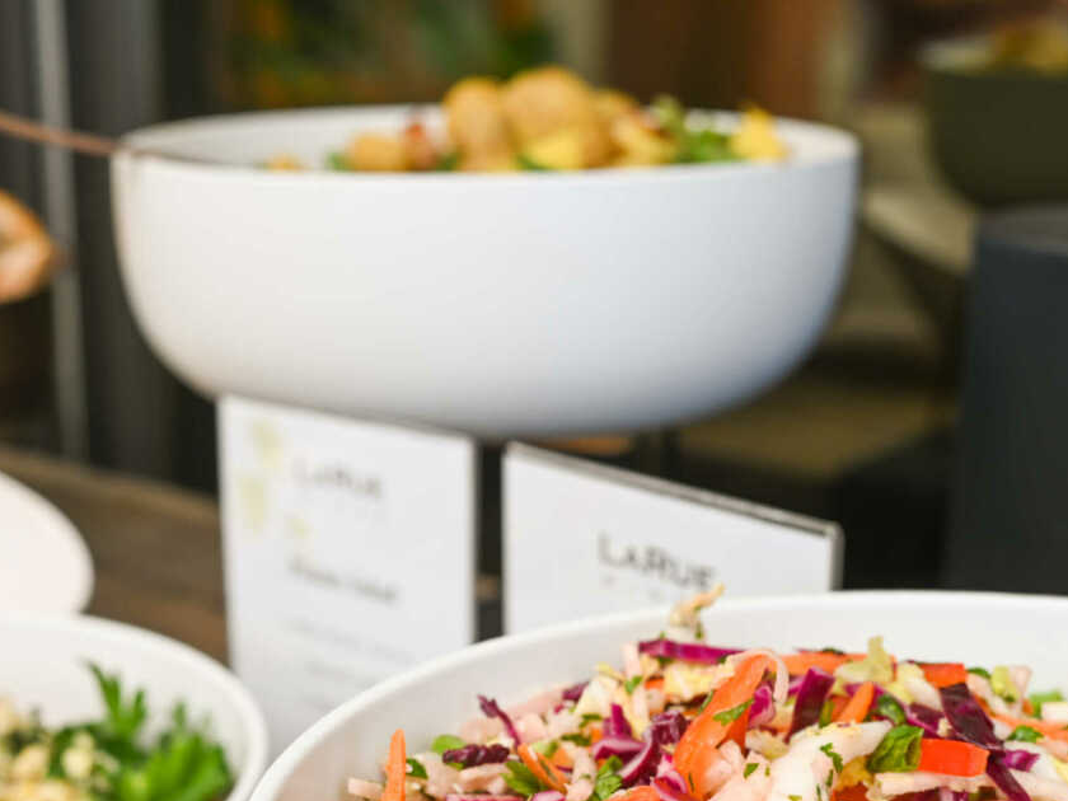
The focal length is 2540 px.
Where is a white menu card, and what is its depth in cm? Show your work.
Pixel: (341, 552)
Endpoints: (323, 712), (349, 421)
Span in pixels = √((349 - 323)² + (712 - 421)²) = 292 px
Physical span ≈ 11.4 cm
Distance = focal length × physical span / span in pixels = 2540 × 11.4 / 292 = 99.2 cm
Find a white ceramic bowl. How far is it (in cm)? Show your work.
Pixel: (479, 279)
Endpoints: (122, 262), (838, 289)
Span in pixels = √((838 - 122)² + (289 - 262)²) = 717 px
Physical span ≈ 26.4 cm
Distance = focal length × physical span / span in pixels = 2540 × 26.4 / 717 = 93.5 cm
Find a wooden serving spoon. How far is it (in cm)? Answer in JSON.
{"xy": [46, 129], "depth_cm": 113.6}
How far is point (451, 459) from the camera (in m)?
0.93
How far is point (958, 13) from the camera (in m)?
1.48
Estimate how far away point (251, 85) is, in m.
1.50
